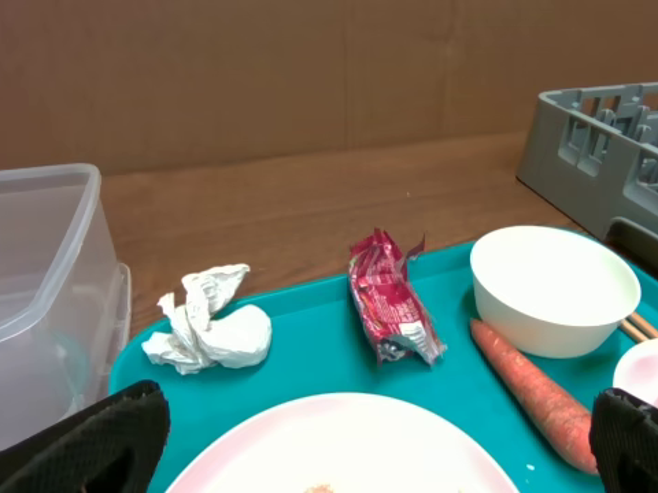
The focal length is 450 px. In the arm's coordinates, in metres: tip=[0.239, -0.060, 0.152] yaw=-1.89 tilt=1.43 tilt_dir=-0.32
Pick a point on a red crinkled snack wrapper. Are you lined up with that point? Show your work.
Red crinkled snack wrapper: pixel (399, 329)
Where the gripper would land if lowered straight down: below the image
Error right in the image: about 0.019 m
Error up in the image: about 0.176 m
Image right, in the arm's axes = (cos(yaw), sin(yaw)) = (cos(-1.89), sin(-1.89)) = (-0.314, -0.949)
Image up, in the arm's axes = (-sin(yaw), cos(yaw)) = (0.949, -0.314)
Move = error right * image right + error up * image up = 0.019 * (-0.314, -0.949) + 0.176 * (0.949, -0.314) = (0.161, -0.073) m
Goal = tip + move = (0.239, -0.060) + (0.161, -0.073) = (0.400, -0.133) m
Distance to move = sqrt(0.161^2 + (-0.073)^2) = 0.177 m
Lined up (within 0.02 m)? 0.177 >= 0.02, so no
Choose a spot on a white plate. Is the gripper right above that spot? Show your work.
White plate: pixel (357, 443)
Where the gripper would land if lowered straight down: below the image
Error right in the image: about -0.008 m
Error up in the image: about 0.086 m
Image right, in the arm's axes = (cos(yaw), sin(yaw)) = (cos(-1.89), sin(-1.89)) = (-0.314, -0.949)
Image up, in the arm's axes = (-sin(yaw), cos(yaw)) = (0.949, -0.314)
Move = error right * image right + error up * image up = -0.008 * (-0.314, -0.949) + 0.086 * (0.949, -0.314) = (0.084, -0.019) m
Goal = tip + move = (0.239, -0.060) + (0.084, -0.019) = (0.323, -0.079) m
Distance to move = sqrt(0.084^2 + (-0.019)^2) = 0.086 m
Lined up (within 0.02 m)? 0.086 >= 0.02, so no
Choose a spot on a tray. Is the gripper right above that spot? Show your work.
Tray: pixel (320, 362)
Where the gripper would land if lowered straight down: below the image
Error right in the image: about -0.037 m
Error up in the image: about 0.153 m
Image right, in the arm's axes = (cos(yaw), sin(yaw)) = (cos(-1.89), sin(-1.89)) = (-0.314, -0.949)
Image up, in the arm's axes = (-sin(yaw), cos(yaw)) = (0.949, -0.314)
Move = error right * image right + error up * image up = -0.037 * (-0.314, -0.949) + 0.153 * (0.949, -0.314) = (0.157, -0.013) m
Goal = tip + move = (0.239, -0.060) + (0.157, -0.013) = (0.396, -0.073) m
Distance to move = sqrt(0.157^2 + (-0.013)^2) = 0.158 m
Lined up (within 0.02 m)? 0.158 >= 0.02, so no
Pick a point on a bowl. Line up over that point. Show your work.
Bowl: pixel (558, 289)
Where the gripper would land if lowered straight down: below the image
Error right in the image: about 0.146 m
Error up in the image: about 0.215 m
Image right, in the arm's axes = (cos(yaw), sin(yaw)) = (cos(-1.89), sin(-1.89)) = (-0.314, -0.949)
Image up, in the arm's axes = (-sin(yaw), cos(yaw)) = (0.949, -0.314)
Move = error right * image right + error up * image up = 0.146 * (-0.314, -0.949) + 0.215 * (0.949, -0.314) = (0.158, -0.206) m
Goal = tip + move = (0.239, -0.060) + (0.158, -0.206) = (0.397, -0.266) m
Distance to move = sqrt(0.158^2 + (-0.206)^2) = 0.260 m
Lined up before moving (within 0.02 m)? 0.260 >= 0.02, so no
